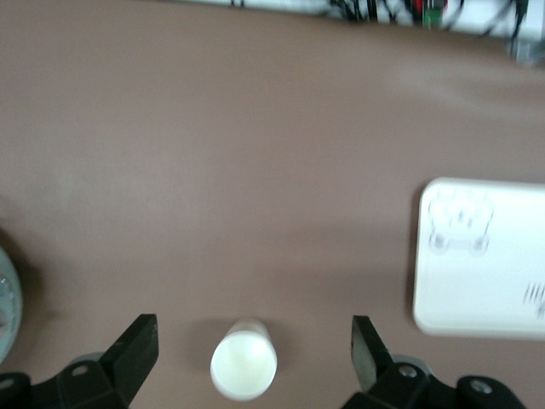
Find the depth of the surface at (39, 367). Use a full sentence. The scene depth at the surface at (39, 367) is 45.1cm.
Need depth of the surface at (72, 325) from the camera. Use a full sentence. The z-distance from the camera to the surface at (72, 325) is 45.5cm.
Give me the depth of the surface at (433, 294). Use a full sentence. The surface at (433, 294) is at a depth of 48.8cm.
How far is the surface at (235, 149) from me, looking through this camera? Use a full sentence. The surface at (235, 149) sits 47.3cm from the camera.
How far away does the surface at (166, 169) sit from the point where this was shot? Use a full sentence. The range from the camera to the surface at (166, 169) is 46.6cm.
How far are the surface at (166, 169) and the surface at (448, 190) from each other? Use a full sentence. The 3D distance between the surface at (166, 169) and the surface at (448, 190) comes to 41.4cm.
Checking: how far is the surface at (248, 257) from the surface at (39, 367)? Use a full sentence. Between the surface at (248, 257) and the surface at (39, 367), the distance is 32.3cm.
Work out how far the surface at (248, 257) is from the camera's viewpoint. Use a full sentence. The surface at (248, 257) is at a depth of 47.3cm.
